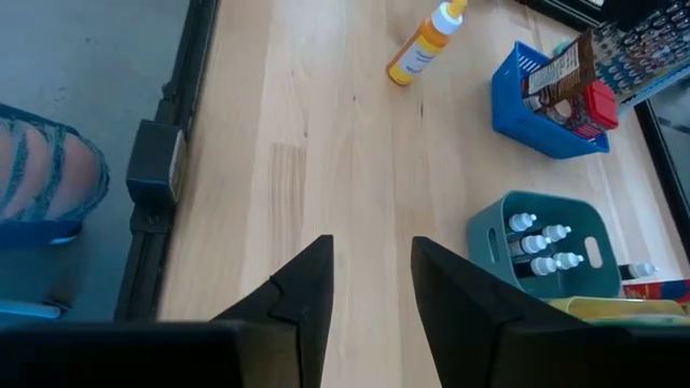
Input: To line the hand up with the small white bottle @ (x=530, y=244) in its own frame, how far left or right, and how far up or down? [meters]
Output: Shift 0.183m to the right and 0.121m down.
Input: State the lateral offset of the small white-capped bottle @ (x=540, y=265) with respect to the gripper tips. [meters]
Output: Roughly 0.189m to the right.
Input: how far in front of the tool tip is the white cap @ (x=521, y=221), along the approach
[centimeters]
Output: Approximately 23.0cm.
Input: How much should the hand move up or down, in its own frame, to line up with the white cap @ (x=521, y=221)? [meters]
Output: Shift 0.099m down.
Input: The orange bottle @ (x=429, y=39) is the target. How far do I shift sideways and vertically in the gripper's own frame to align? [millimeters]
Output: Go 76mm to the right and 76mm up.
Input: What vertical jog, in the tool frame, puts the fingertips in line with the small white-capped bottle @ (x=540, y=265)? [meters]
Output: Move the gripper 0.138m down.
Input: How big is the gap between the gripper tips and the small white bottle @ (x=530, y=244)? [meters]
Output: 0.312m.
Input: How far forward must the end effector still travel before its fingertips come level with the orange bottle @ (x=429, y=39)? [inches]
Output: 11.3in ahead.
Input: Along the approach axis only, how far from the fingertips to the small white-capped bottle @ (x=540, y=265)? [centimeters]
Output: It's 20.9cm.
